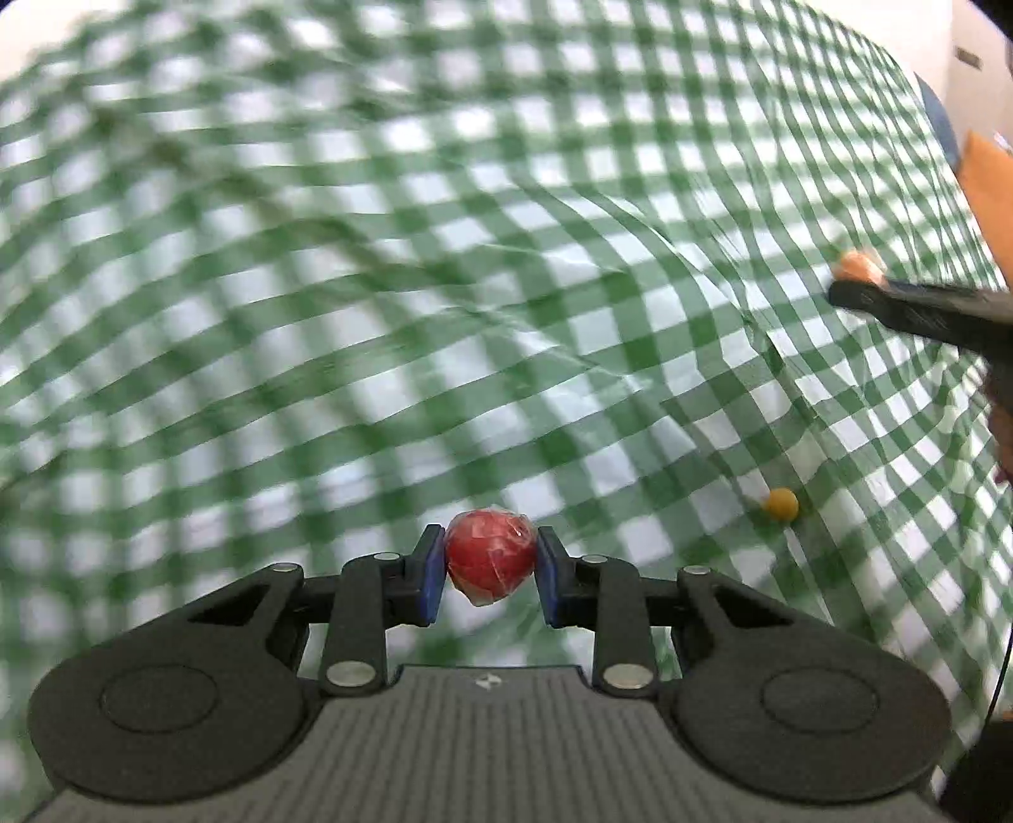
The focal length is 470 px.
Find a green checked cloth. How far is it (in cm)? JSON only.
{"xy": [342, 278], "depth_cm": 33.2}
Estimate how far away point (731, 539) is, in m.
0.287
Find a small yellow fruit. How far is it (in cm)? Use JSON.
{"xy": [782, 504], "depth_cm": 29.2}
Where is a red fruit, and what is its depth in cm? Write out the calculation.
Location: (490, 544)
Endpoints: (490, 509), (490, 603)
Span in the image = 603 - 509 = 94 px
Physical span ≈ 2.9 cm
Distance = focal length × physical span / span in the image = 470 × 2.9 / 94 = 14.5 cm
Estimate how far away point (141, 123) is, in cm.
24.3
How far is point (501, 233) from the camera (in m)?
0.368
